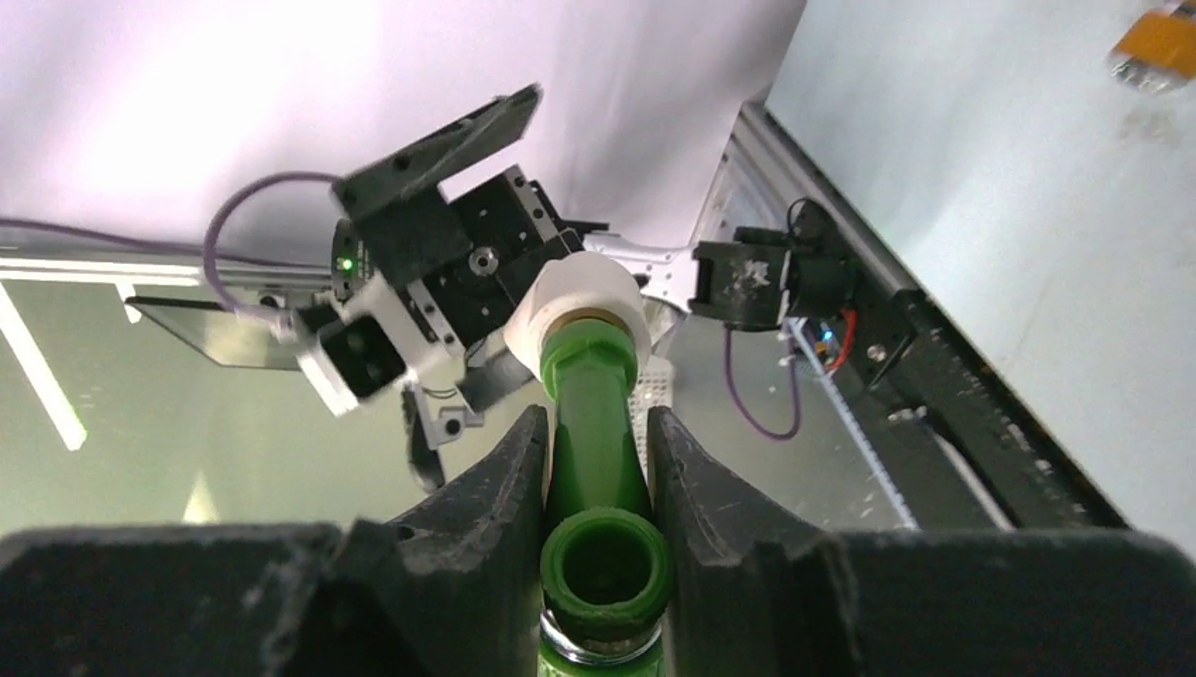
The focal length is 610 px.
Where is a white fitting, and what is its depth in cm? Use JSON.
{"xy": [583, 282], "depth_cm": 18.2}
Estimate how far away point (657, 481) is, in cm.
10.5
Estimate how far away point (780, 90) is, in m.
0.687
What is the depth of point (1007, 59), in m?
0.418
